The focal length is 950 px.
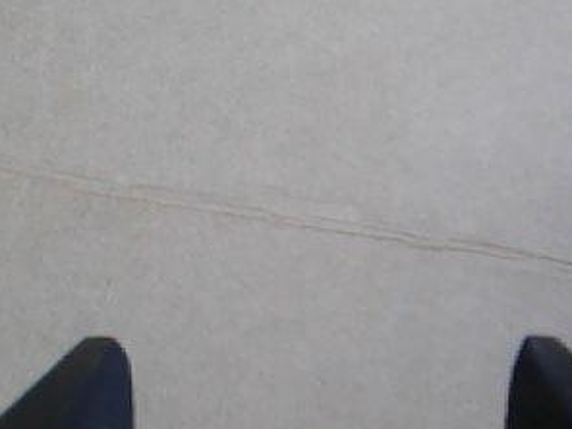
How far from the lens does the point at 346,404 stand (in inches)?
10.23

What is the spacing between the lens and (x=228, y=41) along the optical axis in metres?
0.27

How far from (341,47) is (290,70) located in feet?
0.05

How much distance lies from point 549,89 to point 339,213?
0.215 ft

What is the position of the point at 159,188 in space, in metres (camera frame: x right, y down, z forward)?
(-0.036, -0.007, 0.271)

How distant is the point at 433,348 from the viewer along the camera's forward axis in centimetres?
25.6

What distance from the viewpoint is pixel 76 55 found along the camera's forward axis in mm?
277

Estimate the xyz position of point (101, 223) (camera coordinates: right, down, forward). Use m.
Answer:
(-0.052, 0.002, 0.274)

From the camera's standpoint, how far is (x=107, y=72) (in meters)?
0.28

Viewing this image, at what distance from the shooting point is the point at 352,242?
26.1 centimetres

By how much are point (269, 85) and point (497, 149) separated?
0.214 feet

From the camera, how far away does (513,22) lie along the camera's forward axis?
254 millimetres

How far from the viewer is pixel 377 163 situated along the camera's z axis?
0.26 metres

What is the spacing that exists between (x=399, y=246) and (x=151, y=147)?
7.5cm

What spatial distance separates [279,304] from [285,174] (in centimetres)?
3.6

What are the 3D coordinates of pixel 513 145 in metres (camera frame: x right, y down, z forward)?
(0.061, -0.018, 0.254)

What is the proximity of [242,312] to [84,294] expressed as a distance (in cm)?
4.6

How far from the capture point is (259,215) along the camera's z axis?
266mm
